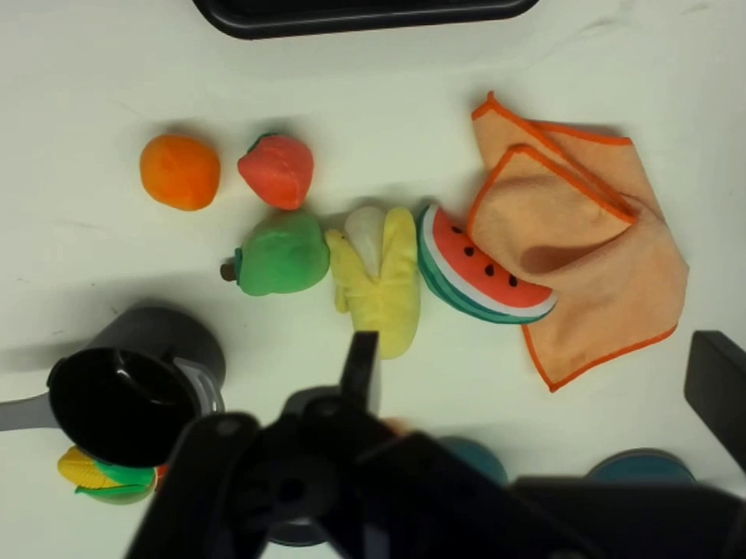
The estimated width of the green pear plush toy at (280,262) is 7.8 cm.
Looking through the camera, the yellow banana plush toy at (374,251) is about 43.4 cm away.
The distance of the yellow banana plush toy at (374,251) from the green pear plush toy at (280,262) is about 7.0 cm.
